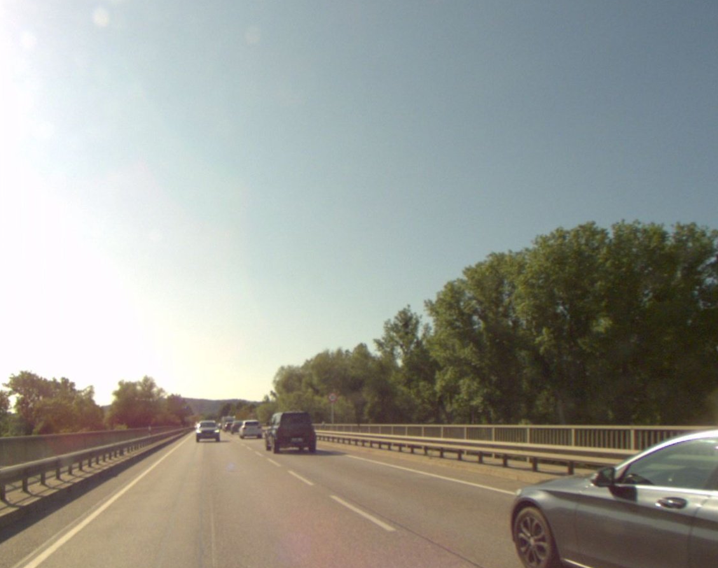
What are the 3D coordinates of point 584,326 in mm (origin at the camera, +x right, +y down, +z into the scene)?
(29266, 6974, 91422)

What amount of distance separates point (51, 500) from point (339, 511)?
565cm

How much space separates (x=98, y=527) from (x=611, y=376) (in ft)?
276

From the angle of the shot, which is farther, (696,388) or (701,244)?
(701,244)

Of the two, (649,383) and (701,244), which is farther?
(701,244)

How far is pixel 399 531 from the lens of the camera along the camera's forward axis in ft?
26.6

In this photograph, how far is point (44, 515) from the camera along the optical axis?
887cm

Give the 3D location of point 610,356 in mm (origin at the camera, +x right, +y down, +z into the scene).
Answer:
(30306, 10277, 84286)

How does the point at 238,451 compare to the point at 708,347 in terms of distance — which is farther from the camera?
the point at 708,347

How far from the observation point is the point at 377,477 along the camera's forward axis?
15.1 m

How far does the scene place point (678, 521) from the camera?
421 centimetres

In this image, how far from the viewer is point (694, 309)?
288 feet

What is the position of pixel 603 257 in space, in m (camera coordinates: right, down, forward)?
(29.89, -1.98, 89.73)

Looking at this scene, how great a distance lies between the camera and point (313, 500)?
10998 mm

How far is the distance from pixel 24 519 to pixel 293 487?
21.1 ft

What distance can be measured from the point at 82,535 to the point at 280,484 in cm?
676

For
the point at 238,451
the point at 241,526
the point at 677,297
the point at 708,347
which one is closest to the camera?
the point at 241,526

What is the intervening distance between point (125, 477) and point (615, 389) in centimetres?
8347

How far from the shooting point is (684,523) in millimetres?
4151

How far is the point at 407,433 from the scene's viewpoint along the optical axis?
25.7 metres

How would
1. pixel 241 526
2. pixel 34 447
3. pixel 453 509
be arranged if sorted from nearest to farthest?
pixel 241 526
pixel 453 509
pixel 34 447

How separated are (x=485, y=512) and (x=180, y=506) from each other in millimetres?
5399

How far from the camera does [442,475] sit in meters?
15.3
